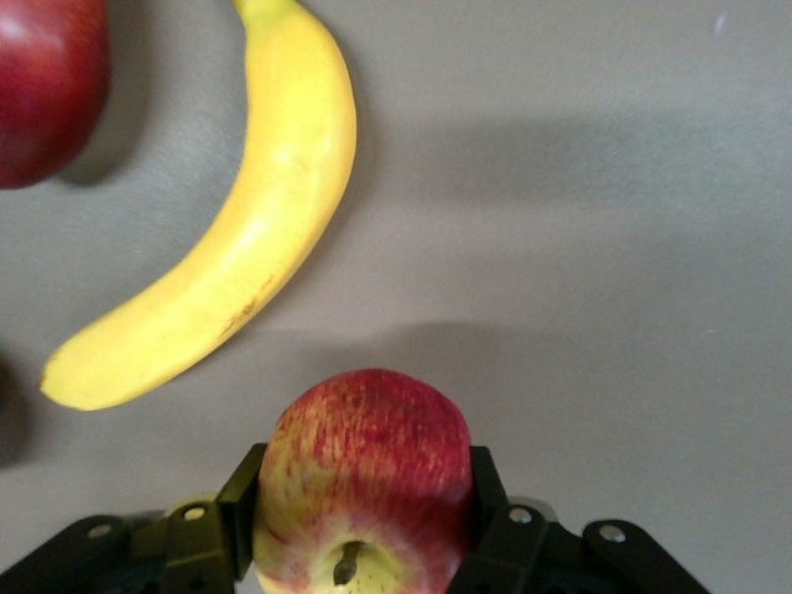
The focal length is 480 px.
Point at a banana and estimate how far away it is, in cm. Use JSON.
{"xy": [301, 133], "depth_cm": 16.0}
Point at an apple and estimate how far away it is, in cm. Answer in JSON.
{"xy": [364, 501], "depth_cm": 11.8}
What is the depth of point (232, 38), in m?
0.185
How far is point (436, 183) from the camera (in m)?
0.197
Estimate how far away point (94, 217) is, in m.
0.203
